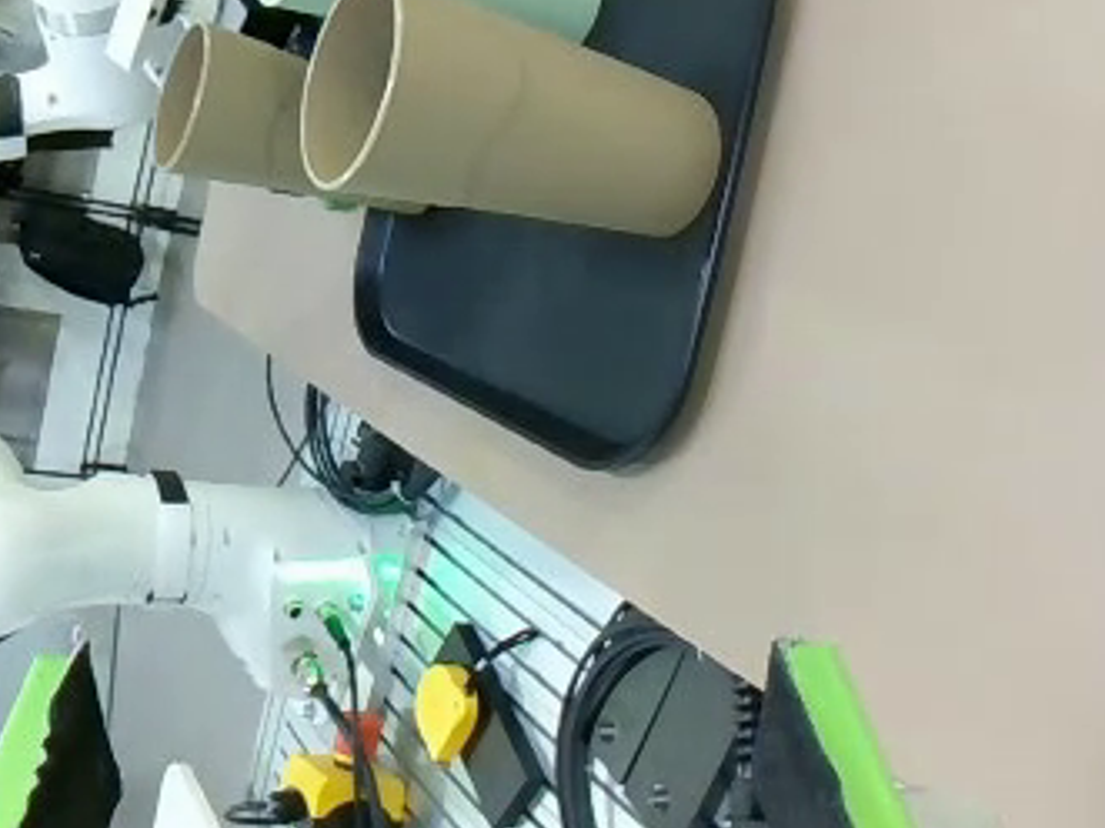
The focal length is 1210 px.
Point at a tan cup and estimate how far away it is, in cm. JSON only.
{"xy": [438, 101], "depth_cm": 42.2}
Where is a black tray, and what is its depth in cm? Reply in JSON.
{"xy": [565, 332], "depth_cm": 57.9}
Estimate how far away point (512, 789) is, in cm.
79.4
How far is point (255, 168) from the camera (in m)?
0.659
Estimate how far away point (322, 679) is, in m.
0.981
